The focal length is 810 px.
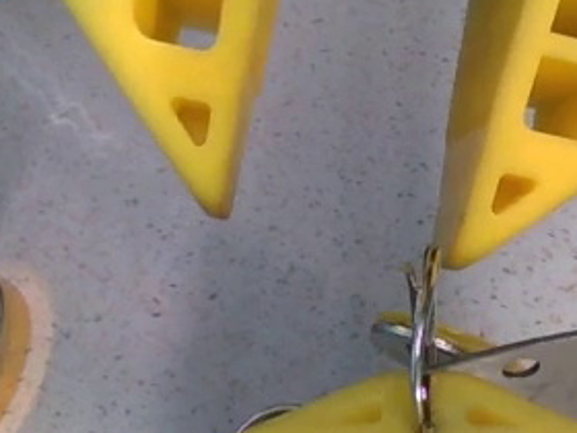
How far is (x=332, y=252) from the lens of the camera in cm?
37.1

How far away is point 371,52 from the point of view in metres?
0.442

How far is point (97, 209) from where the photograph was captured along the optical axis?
0.482 metres

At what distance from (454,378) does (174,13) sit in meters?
0.060

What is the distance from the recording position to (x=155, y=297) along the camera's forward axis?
412 mm

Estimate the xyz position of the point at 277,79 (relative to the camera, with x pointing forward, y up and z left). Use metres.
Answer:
(0.472, 0.081, 0.006)

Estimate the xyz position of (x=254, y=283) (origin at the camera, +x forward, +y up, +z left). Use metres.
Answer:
(0.385, -0.030, 0.014)

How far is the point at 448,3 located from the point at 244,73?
14.32 inches

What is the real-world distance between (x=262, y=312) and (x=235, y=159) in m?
0.269

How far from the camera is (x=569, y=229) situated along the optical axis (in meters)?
0.311

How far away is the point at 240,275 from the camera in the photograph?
0.392m

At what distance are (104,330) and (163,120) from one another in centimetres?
32.9

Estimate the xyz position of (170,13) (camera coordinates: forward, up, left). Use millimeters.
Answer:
(108, 27, 16)

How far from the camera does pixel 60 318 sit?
0.438m

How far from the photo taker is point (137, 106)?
0.336ft

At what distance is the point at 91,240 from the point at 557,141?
15.47 inches

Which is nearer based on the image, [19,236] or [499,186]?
[499,186]

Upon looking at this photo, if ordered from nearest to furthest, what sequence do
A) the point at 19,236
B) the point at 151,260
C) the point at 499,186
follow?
the point at 499,186
the point at 151,260
the point at 19,236

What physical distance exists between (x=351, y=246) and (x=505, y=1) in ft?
0.864

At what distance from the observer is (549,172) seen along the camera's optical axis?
102 mm

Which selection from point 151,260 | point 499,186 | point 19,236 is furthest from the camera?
point 19,236
